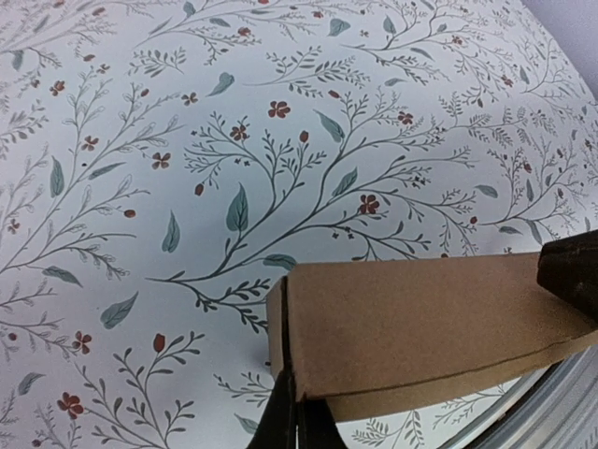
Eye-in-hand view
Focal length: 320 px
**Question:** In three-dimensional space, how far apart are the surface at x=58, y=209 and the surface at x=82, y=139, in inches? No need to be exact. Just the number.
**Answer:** 2

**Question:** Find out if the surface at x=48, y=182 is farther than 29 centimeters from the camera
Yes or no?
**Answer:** no

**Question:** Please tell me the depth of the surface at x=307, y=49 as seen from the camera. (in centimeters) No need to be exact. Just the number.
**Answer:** 25

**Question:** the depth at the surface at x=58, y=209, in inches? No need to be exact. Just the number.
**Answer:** 7

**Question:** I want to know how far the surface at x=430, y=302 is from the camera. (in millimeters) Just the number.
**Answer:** 97

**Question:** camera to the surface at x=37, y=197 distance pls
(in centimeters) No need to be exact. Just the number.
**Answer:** 18

